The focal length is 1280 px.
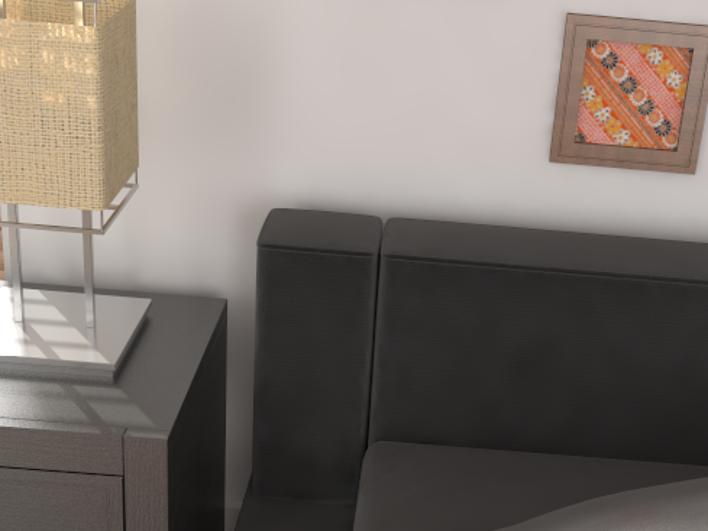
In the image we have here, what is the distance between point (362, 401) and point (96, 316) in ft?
1.19

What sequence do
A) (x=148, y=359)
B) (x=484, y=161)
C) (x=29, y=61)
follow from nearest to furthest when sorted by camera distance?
(x=29, y=61) < (x=148, y=359) < (x=484, y=161)

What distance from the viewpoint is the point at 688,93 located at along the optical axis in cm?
169

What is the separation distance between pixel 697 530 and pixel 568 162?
64 cm

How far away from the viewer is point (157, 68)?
175 centimetres

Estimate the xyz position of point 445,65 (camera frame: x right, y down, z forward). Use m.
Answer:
(0.12, -0.26, 1.71)

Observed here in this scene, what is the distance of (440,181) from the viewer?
69.8 inches

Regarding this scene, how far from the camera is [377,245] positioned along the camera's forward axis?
1647mm

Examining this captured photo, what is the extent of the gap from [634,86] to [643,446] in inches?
19.0

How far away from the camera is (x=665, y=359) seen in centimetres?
164

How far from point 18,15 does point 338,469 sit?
2.31 ft

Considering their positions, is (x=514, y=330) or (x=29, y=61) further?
(x=514, y=330)

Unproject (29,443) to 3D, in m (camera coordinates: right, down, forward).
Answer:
(-0.36, 0.20, 1.46)

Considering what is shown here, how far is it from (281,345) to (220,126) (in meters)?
0.32

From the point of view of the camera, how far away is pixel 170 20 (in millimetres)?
1723

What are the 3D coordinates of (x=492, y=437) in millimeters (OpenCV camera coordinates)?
(186, 231, 1703)

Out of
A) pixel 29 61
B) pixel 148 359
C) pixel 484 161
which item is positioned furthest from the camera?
pixel 484 161

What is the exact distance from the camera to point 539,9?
168 centimetres

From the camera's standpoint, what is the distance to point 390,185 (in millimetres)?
1781

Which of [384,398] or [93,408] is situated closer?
[93,408]

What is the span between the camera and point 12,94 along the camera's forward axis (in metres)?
1.46

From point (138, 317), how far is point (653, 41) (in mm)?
761

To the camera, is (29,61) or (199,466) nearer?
(29,61)
